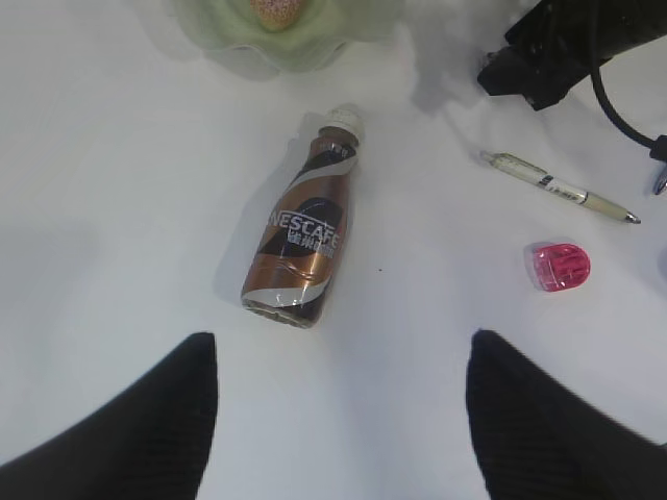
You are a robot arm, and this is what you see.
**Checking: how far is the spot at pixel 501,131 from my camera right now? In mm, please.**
451 millimeters or so.

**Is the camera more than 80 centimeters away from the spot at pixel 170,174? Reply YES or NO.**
NO

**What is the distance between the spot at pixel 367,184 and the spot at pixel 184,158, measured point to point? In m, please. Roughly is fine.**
About 0.15 meters.

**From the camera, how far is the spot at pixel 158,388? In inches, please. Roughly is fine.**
That's 4 inches.

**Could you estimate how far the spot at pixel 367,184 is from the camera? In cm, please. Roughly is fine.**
Around 42 centimeters.

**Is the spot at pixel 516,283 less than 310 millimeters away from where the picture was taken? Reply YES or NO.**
NO

